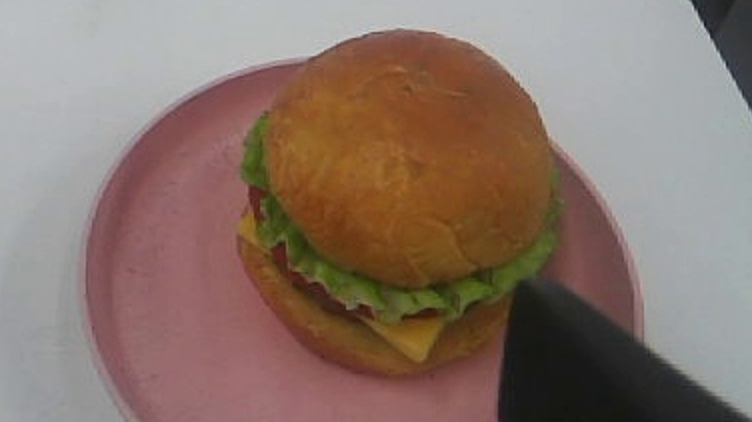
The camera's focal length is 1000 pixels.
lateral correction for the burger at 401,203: right
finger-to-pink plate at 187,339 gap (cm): 26.0
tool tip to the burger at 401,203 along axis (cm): 17.8
